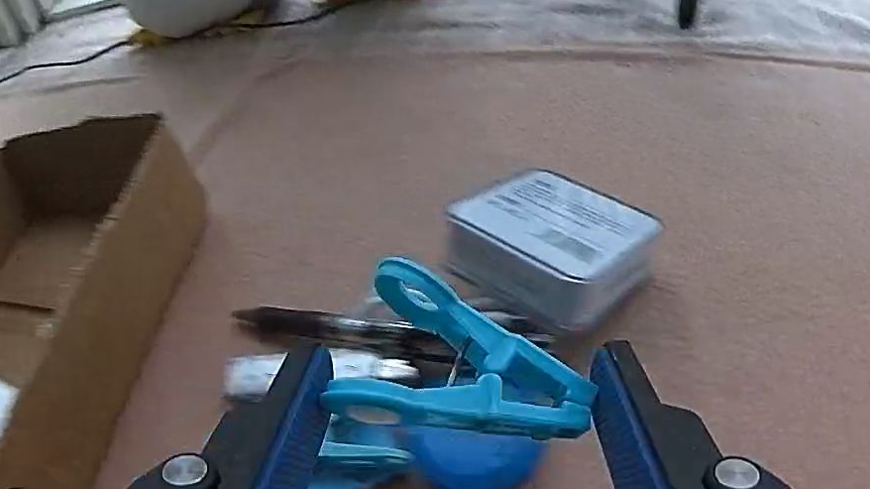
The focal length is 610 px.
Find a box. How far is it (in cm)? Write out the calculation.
Position in the image: (546, 243)
Edge pixels: (451, 205), (635, 287)
Span in the image = √((635 − 451)² + (287 − 205)²) = 201 px
Real span ≈ 8.0 cm
Depth = focal length × real span ÷ span in the image = 610 × 8.0 ÷ 201 = 24.3 cm
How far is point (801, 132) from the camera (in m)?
0.306
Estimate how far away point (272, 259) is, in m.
0.299
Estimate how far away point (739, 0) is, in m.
0.419
